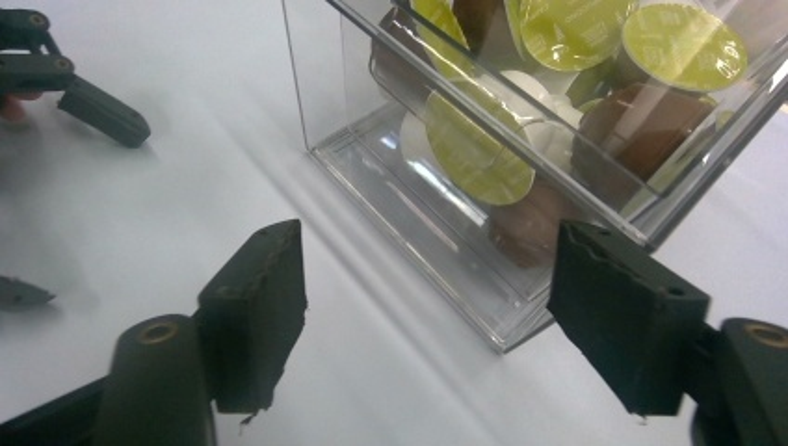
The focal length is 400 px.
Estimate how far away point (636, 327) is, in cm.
7.0
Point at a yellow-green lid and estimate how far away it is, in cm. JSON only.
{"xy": [569, 28], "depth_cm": 19.0}
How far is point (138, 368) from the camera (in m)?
0.059
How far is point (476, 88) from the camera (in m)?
0.140
